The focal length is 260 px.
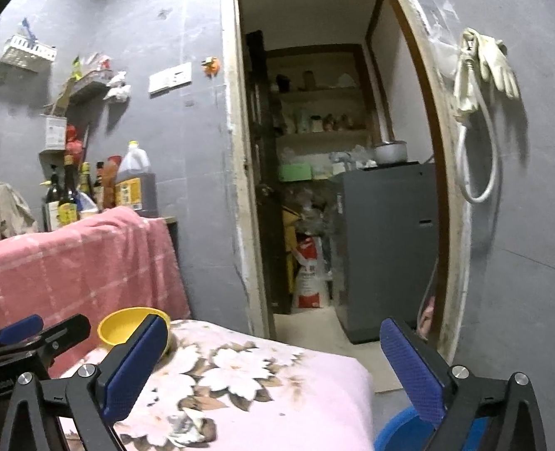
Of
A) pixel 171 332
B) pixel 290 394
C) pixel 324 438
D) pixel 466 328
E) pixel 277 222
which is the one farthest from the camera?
pixel 277 222

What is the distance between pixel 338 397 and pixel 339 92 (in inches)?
80.86

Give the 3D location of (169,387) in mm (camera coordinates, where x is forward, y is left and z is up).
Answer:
(300, 160, -238)

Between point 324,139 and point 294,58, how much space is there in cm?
77.3

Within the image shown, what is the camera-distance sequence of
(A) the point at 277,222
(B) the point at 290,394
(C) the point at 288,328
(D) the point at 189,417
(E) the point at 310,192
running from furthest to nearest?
(E) the point at 310,192, (A) the point at 277,222, (C) the point at 288,328, (B) the point at 290,394, (D) the point at 189,417

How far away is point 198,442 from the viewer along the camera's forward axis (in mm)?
204

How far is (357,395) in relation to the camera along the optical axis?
28.5cm

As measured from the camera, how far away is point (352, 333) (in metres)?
1.145

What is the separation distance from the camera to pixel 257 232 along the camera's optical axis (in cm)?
80.1

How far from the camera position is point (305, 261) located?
1627mm

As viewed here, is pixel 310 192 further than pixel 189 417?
Yes

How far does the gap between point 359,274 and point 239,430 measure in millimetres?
954

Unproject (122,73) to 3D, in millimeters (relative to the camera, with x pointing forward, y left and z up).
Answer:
(738, 598, 610)

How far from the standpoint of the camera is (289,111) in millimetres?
1921

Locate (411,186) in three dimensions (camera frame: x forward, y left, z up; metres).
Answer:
(1.037, -0.605, 0.185)

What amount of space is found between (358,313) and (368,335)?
153mm

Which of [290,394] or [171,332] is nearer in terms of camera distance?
[290,394]

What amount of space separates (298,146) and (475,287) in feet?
5.352

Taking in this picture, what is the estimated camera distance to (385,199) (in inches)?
41.27

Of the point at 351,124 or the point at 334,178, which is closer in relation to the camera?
the point at 334,178

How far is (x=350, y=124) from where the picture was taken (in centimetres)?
184.7

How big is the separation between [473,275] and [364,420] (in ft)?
2.332

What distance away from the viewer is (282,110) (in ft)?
6.299
